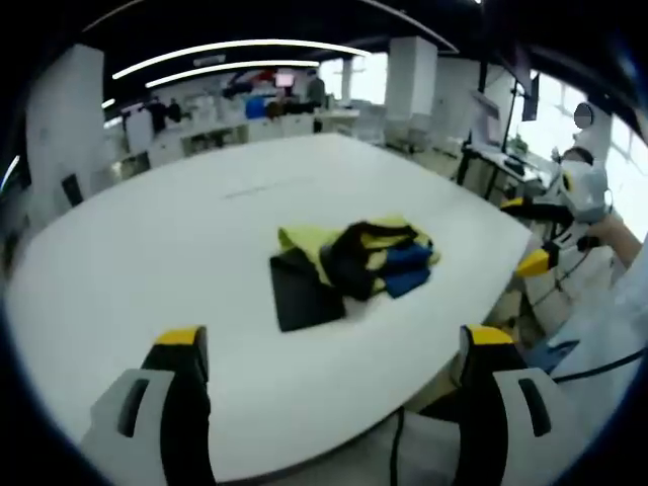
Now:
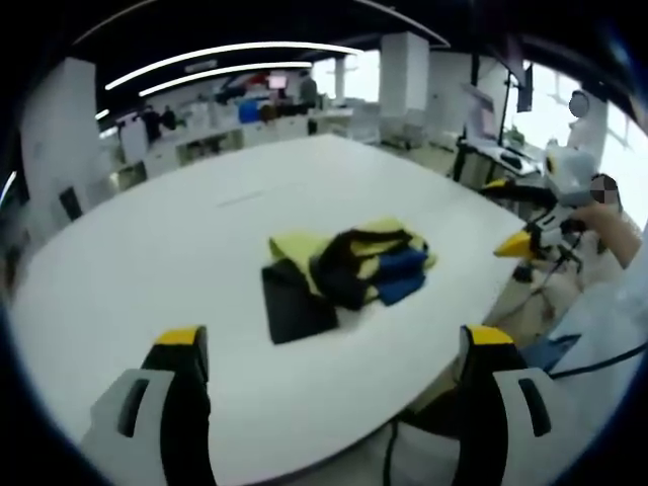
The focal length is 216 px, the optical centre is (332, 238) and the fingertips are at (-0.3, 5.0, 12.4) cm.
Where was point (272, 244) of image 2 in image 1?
[282, 234]
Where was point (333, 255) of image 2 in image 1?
[344, 245]
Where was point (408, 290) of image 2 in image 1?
[414, 283]
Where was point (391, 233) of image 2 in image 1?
[398, 228]
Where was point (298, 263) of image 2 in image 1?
[308, 253]
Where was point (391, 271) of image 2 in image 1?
[397, 265]
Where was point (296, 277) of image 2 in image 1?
[305, 266]
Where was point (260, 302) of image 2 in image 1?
[268, 290]
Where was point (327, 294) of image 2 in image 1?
[336, 283]
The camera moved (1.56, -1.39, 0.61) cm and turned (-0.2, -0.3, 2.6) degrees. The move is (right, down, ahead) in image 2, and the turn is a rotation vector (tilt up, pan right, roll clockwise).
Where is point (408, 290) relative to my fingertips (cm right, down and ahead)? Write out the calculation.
In image 1: (414, 283)
Lens distortion: small
Without the rotation = (414, 283) rotated by (0.2, 0.3, -2.6) degrees = (417, 279)
Parallax in y = 279 − 290 = -11 px
Pixels from centre = 279 − 238 = 41 px
Depth = (focal length × move down − pixels from centre × move ahead) ÷ parallax = (216 × (-1.39) − 41 × 0.61) ÷ (-11) = (-300.24 − 25.01) ÷ (-11) = -325.25 ÷ (-11) = 29.6 cm
Right of the camera ≈ 11.2 cm
Down from the camera ≈ 7.6 cm
Offset = (right, down, depth) − fingertips = (11.2, 7.6, 29.6) − (-0.3, 5.0, 12.4) = (11.5, 2.6, 17.2) cm
Would closing now pinch that exact spot? no
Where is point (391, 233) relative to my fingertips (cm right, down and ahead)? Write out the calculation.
In image 1: (398, 228)
Lens distortion: small
Without the rotation = (398, 228) rotated by (0.2, 0.3, -2.6) degrees = (399, 224)
Parallax in y = 224 − 233 = -9 px, too small to triangulate
Depth ≈ 34.2 cm
Right of the camera ≈ 9.7 cm
Down from the camera ≈ -0.8 cm
Offset = (right, down, depth) − fingertips = (9.7, -0.8, 34.2) − (-0.3, 5.0, 12.4) = (10.0, -5.8, 21.8) cm
Would closing now pinch that exact spot? no
